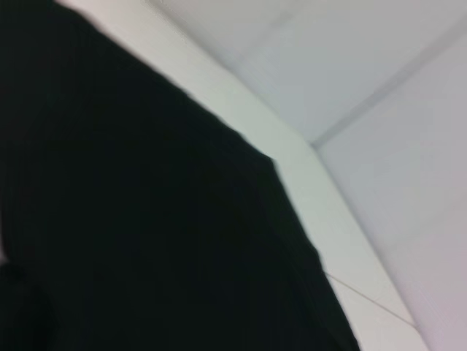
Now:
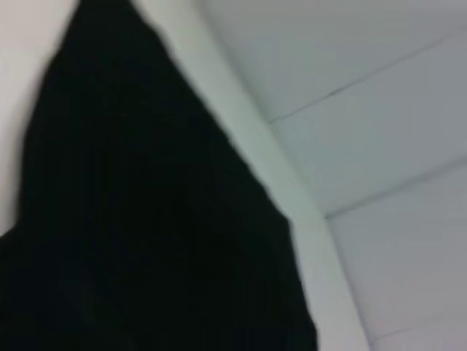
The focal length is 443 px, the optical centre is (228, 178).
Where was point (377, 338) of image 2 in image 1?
[387, 252]
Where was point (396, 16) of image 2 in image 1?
out of view
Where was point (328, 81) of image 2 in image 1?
[302, 14]
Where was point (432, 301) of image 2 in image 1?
[434, 209]
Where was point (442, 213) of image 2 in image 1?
[434, 124]
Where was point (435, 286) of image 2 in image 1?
[435, 194]
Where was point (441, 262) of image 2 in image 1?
[438, 171]
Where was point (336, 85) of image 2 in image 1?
[311, 16]
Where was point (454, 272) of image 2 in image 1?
[451, 178]
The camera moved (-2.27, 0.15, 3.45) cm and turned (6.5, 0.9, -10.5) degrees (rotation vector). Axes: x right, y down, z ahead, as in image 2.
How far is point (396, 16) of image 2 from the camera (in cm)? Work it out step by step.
Same point in image 1: out of view, so can't triangulate
Estimated depth ≈ 94.0 cm
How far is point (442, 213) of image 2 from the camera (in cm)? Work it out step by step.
Same point in image 1: (434, 124)
Lens distortion: small
Without the rotation = (434, 124) rotated by (-6.5, -0.9, 10.5) degrees = (427, 212)
Disparity in x = 427 - 442 = -15 px
Pixels from centre = 427 - 228 = 199 px
Depth = (focal length × move right - pixels from centre × move ahead) / disparity = (443 × (-2.27) - 199 × 3.45) / (-15) = (-1005.61 - 686.55) / (-15) = -1692.16 / (-15) = 112.8 cm
